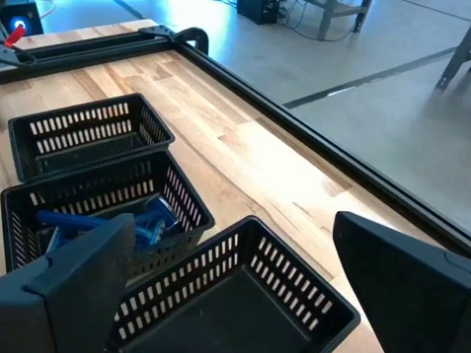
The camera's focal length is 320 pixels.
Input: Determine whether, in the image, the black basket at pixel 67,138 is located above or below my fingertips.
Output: above
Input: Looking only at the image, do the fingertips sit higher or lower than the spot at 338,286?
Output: higher
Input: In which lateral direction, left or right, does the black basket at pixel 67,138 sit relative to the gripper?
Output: left
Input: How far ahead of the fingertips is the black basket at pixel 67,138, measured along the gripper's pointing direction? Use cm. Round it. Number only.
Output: 29
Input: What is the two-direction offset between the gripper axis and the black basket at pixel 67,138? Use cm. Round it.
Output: 19 to the left, then 4 down
